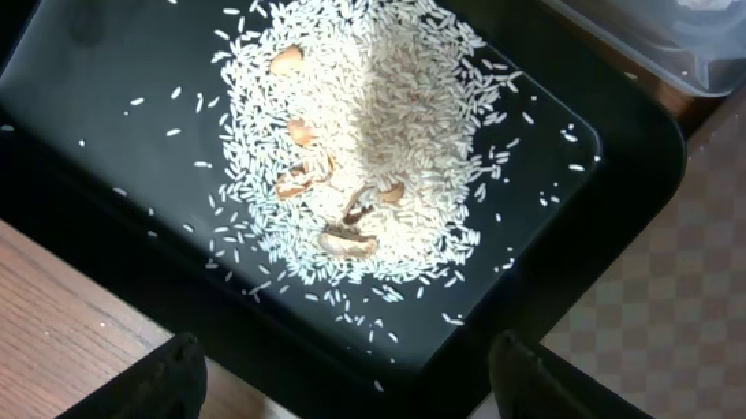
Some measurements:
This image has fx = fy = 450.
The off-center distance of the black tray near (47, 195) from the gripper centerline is 13.5 cm to the left.
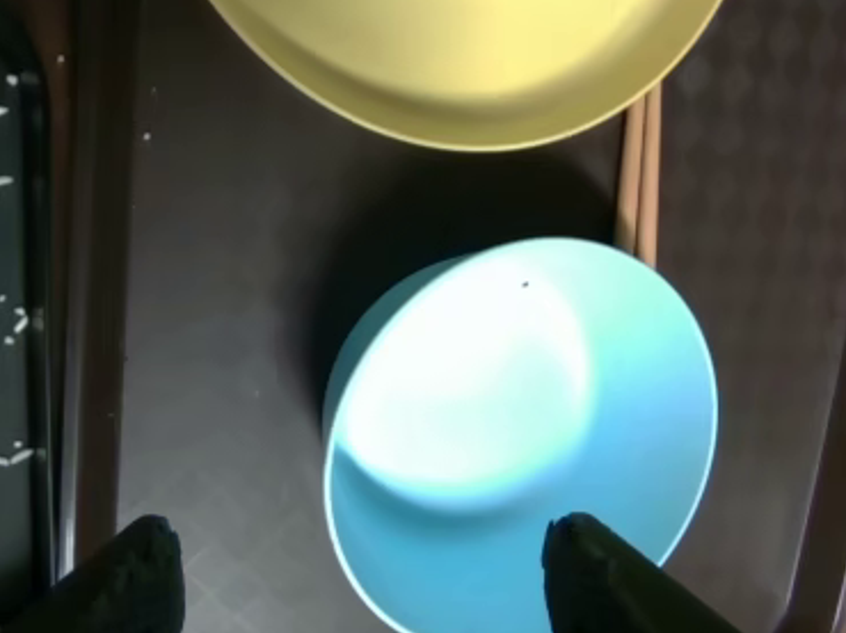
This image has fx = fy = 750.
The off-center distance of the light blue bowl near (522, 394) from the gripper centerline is 5.6 cm to the right.
